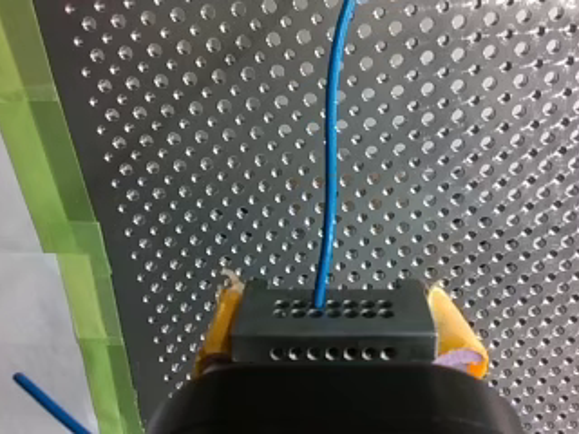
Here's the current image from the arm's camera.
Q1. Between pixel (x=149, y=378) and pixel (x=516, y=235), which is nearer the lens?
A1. Pixel (x=516, y=235).

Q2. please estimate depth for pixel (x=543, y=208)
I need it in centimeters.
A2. About 38.8 centimeters.

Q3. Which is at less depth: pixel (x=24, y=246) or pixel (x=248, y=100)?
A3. Pixel (x=248, y=100).

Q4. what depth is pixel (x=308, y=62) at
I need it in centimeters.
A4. About 36.7 centimeters.

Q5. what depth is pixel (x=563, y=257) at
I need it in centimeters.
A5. About 40.2 centimeters.

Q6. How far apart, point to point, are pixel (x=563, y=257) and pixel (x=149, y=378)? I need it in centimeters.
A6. About 36.1 centimeters.

